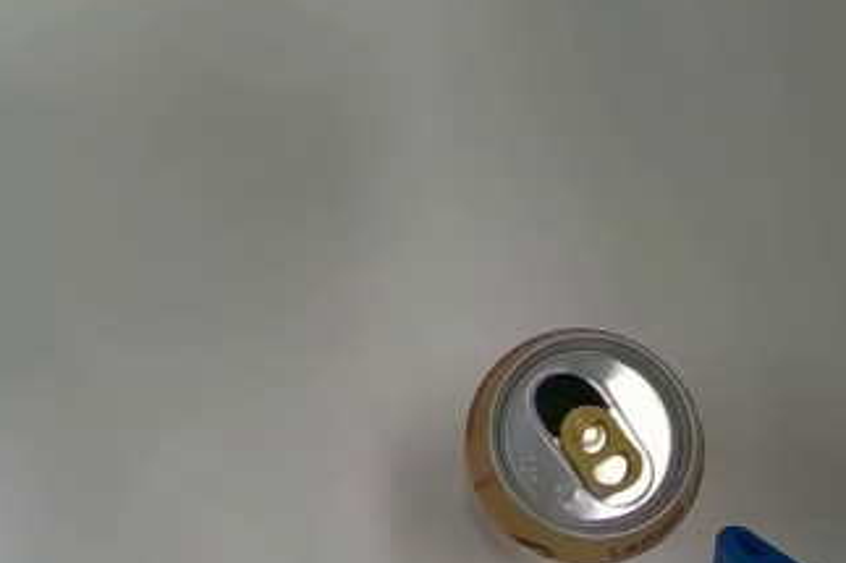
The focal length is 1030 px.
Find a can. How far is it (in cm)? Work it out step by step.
Pixel: (556, 446)
Edge pixels: (467, 447), (703, 447)
Apparent span = 703 − 467 = 236 px
Actual span ≈ 6.3 cm
Depth = focal length × actual span ÷ apparent span = 1030 × 6.3 ÷ 236 = 27.5 cm
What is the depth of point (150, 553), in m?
0.398
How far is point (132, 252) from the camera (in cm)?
43.9
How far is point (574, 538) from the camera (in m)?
0.270
